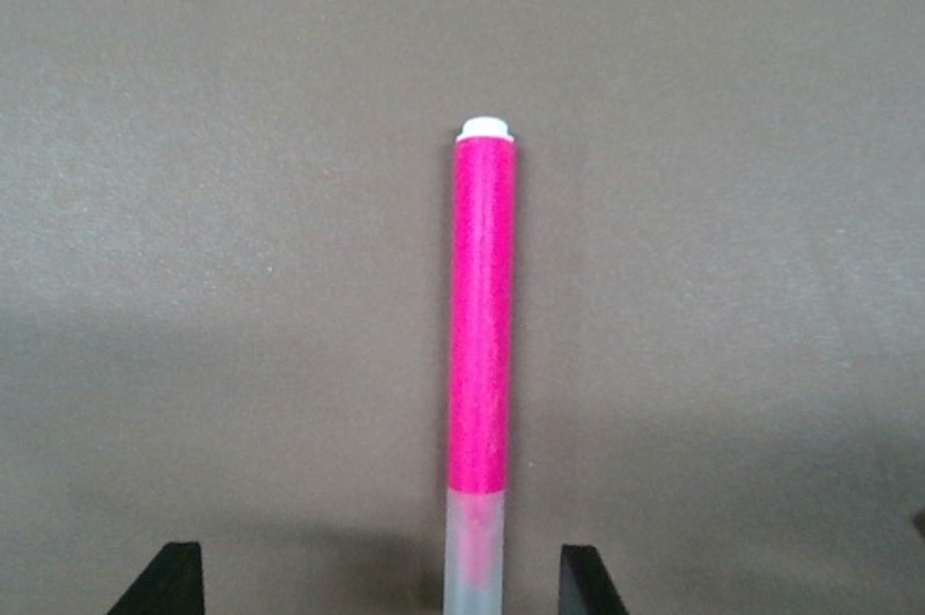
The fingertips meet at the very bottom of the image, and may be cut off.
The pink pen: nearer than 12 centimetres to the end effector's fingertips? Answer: yes
